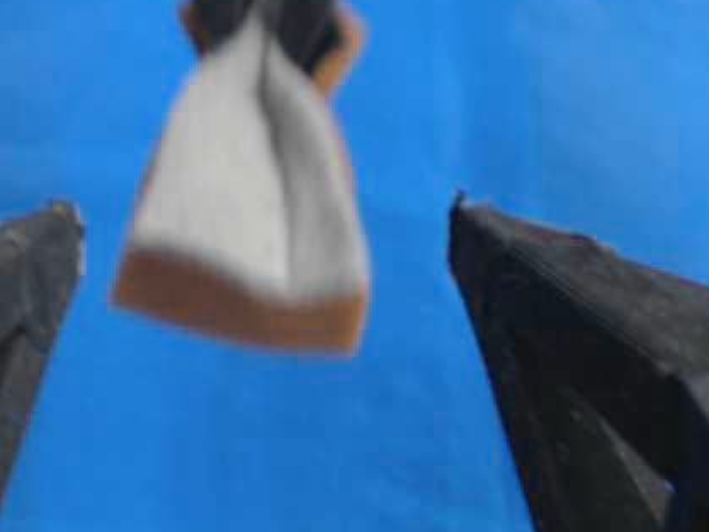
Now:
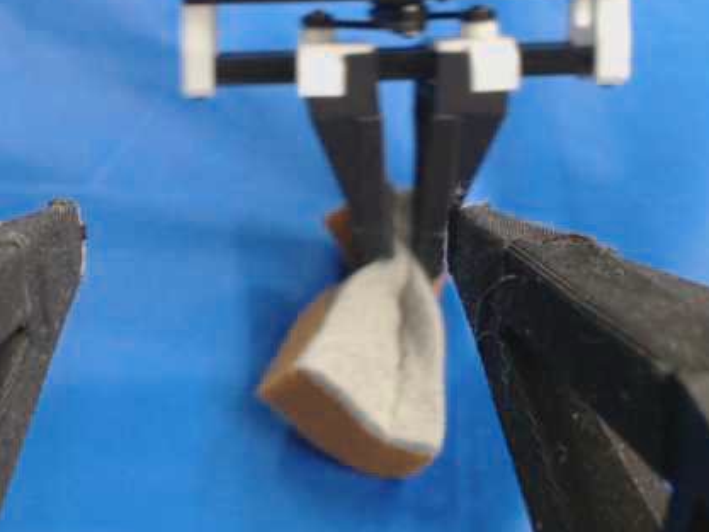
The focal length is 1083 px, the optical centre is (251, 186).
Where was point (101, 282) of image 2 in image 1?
hidden
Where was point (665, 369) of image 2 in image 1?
on the gripper
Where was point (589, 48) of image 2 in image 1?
moved
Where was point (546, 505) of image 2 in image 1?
on the gripper
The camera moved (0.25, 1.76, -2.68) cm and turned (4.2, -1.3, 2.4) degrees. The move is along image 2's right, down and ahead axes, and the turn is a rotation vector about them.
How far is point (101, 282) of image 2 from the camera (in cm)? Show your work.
In image 1: hidden, so can't triangulate
Estimated depth ≈ 39.9 cm
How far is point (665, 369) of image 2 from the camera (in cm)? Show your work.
In image 1: it moves with the camera, so can't triangulate
Estimated depth ≈ 9.3 cm
